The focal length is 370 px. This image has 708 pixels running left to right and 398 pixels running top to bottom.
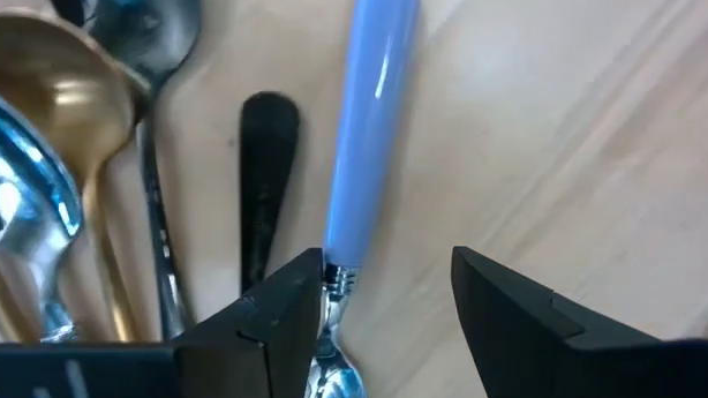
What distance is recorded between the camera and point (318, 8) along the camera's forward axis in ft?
0.35

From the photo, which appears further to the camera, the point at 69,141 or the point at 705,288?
the point at 705,288

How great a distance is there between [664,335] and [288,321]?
0.14 metres

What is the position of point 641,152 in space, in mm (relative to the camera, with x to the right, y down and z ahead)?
(92, -15, 118)

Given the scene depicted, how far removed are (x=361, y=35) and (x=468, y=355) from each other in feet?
0.35

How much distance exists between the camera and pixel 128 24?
9.9 cm

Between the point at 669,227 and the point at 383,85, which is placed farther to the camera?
the point at 669,227

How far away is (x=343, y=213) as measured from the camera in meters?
0.11

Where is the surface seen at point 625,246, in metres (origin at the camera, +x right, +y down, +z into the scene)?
(0.091, 0.016, 0.123)

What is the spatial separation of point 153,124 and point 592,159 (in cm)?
13.4

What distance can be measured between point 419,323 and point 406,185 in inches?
1.83

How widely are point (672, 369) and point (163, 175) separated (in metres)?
0.12

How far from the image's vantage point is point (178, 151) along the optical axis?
0.11 m

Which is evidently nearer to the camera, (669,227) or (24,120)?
(24,120)

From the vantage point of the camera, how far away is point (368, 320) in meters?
0.12

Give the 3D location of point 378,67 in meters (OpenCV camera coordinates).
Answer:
(0.007, -0.035, 0.100)

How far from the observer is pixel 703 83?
115 millimetres

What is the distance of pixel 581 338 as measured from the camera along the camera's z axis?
58 millimetres

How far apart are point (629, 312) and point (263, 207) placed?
12.8 centimetres

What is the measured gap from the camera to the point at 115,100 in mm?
104

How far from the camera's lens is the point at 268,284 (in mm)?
80
